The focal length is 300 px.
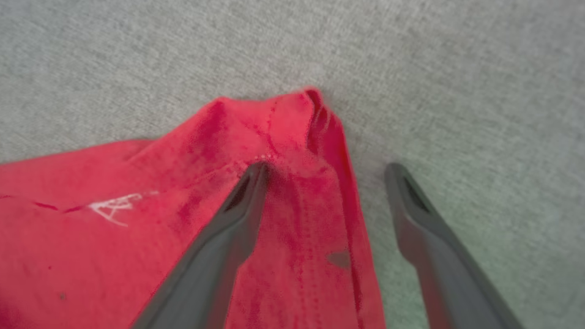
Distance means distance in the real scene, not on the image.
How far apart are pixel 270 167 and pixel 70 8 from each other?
95mm

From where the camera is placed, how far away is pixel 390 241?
9.9 centimetres

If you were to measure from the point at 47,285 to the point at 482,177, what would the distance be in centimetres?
16.7

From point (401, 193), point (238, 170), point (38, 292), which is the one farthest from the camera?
point (38, 292)

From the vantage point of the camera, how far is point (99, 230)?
0.117 m

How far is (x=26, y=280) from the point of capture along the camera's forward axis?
12.5cm

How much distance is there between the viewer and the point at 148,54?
0.108 metres

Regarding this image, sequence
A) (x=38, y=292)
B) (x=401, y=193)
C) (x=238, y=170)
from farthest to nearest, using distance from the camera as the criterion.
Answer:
(x=38, y=292) → (x=238, y=170) → (x=401, y=193)

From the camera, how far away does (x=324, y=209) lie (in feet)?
0.327

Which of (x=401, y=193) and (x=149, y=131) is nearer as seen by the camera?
(x=401, y=193)

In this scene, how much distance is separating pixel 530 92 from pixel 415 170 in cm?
4.5

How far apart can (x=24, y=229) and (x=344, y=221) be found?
0.410ft

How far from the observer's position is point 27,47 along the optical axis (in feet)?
0.384

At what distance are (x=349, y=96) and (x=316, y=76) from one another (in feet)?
0.042

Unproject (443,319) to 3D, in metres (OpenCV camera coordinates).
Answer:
(0.031, 0.032, 0.059)

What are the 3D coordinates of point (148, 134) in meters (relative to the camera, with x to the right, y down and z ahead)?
(-0.051, -0.011, 0.110)

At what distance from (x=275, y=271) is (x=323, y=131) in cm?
5.1

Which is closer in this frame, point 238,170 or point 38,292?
point 238,170

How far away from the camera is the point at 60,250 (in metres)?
0.121

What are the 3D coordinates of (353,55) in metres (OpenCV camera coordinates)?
(0.020, -0.036, 0.096)

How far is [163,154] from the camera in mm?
106

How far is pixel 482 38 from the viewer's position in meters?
0.089

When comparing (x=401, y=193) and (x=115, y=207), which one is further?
(x=115, y=207)
